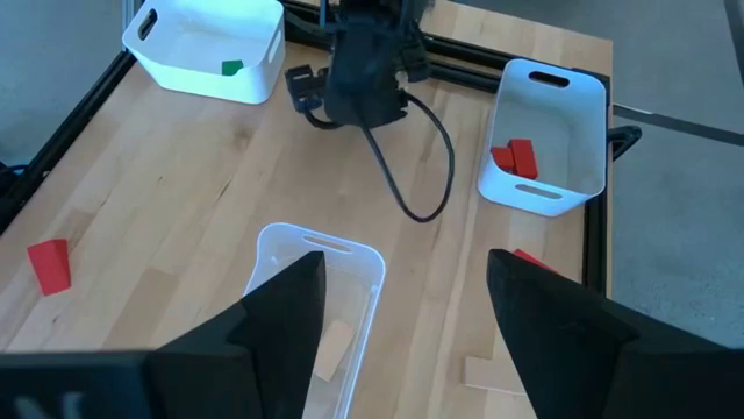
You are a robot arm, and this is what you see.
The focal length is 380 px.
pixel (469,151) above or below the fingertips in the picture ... above
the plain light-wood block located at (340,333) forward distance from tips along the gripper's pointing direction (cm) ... 25.0
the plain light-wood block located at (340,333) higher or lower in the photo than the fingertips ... lower
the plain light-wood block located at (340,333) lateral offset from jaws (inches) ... 1.8 left
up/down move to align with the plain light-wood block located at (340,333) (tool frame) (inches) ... 8.8 down
